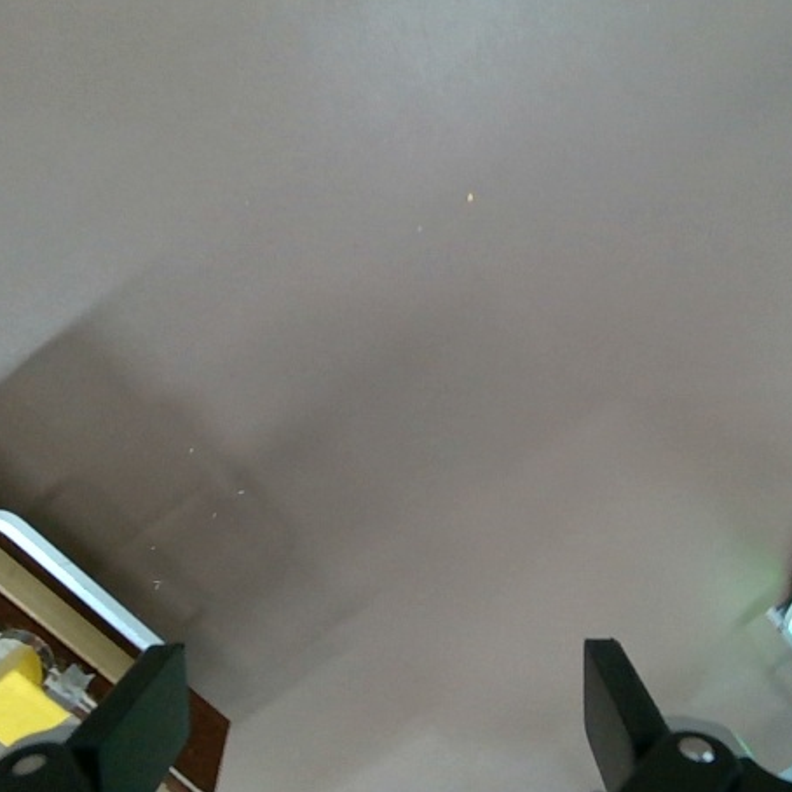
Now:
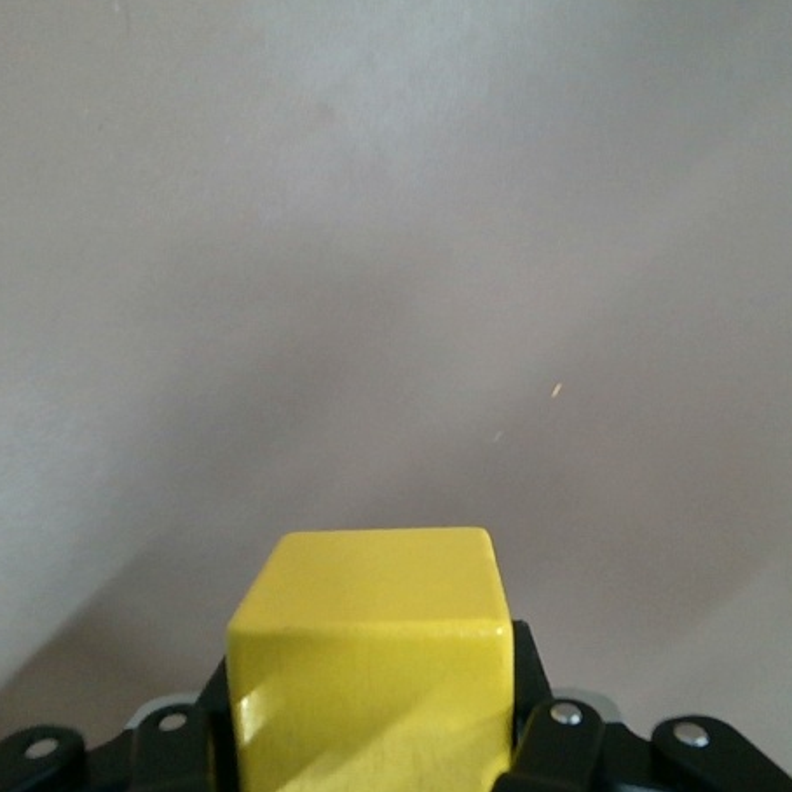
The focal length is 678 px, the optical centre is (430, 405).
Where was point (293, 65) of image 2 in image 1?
out of view
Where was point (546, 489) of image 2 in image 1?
[455, 280]
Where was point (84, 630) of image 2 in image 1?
[84, 330]
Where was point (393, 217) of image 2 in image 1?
[359, 33]
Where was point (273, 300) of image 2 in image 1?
[261, 84]
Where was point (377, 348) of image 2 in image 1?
[335, 137]
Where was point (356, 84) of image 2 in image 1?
out of view
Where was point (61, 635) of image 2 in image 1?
[66, 331]
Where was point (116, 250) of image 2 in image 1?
[151, 24]
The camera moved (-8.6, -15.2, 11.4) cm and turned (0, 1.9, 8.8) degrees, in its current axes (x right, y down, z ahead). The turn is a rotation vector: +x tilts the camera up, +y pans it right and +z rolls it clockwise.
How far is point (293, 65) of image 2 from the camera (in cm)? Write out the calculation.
Same point in image 1: out of view, so can't triangulate
Depth ≈ 33.1 cm
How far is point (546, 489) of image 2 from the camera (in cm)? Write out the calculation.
Same point in image 1: (455, 280)
Lens distortion: small
With the camera's turn undone = (455, 280) rotated by (0, -1.9, -8.8) degrees = (413, 279)
Disparity in y = 279 - 489 = -210 px
Pixels from centre = 279 - 405 = -126 px
Depth = (focal length * move down - pixels from centre * move ahead) / disparity = (678 * (-15.2) - (-126) * 11.4) / (-210) = (-10305.6 - (-1436.4)) / (-210) = -8869.2 / (-210) = 42.2 cm
